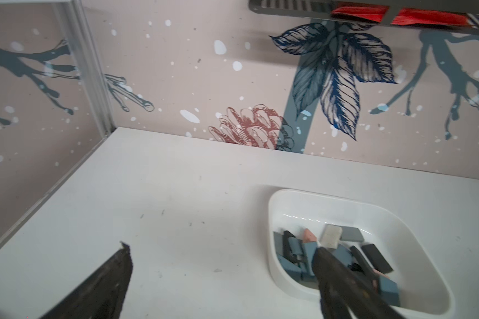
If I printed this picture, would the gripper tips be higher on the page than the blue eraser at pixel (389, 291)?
Yes.
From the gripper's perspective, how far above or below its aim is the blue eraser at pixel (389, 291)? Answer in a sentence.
I'd say 22.4 centimetres down.
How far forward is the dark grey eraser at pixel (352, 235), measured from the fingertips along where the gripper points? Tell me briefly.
Still 19.0 centimetres.
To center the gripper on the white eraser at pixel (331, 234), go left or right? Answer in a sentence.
The answer is right.
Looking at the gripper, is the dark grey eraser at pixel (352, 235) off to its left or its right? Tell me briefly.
Confirmed: right.
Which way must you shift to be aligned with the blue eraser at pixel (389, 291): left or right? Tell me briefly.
Easy: right.
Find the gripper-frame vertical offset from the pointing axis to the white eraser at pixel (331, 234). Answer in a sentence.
The up/down offset of the white eraser at pixel (331, 234) from the tool axis, in the gripper's own frame, is 20.5 centimetres down.
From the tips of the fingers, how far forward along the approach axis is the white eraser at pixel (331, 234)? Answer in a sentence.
The white eraser at pixel (331, 234) is 18.6 centimetres ahead.
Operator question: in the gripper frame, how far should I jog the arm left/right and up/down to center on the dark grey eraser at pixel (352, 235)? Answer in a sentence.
Aligning the claw with the dark grey eraser at pixel (352, 235) in the gripper frame takes 25.8 centimetres right and 21.3 centimetres down.
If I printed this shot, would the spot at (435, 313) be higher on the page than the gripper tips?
No.
